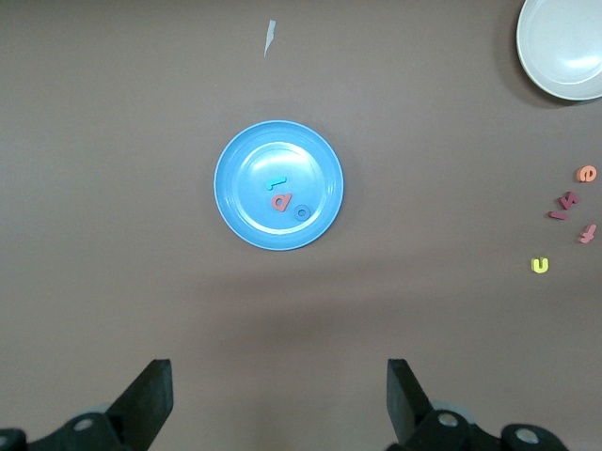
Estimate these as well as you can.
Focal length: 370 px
Need depth of the blue plate at pixel <244, 203> from the camera. (Unit: cm) Answer: Approximately 58 cm.
Tell me if the surface at <313, 105> is beyond 99 cm from the camera. (yes/no) Answer: No.
closer one? the surface at <469, 191> / the surface at <535, 429> Answer: The surface at <535, 429>.
distance camera the surface at <87, 431>
(Unit: cm) Answer: Approximately 10 cm.
Report the depth value at the surface at <388, 408>. (Unit: cm) Answer: Approximately 14 cm.
In this picture, how far from the camera is the surface at <536, 438> in cm? Answer: Approximately 9 cm.
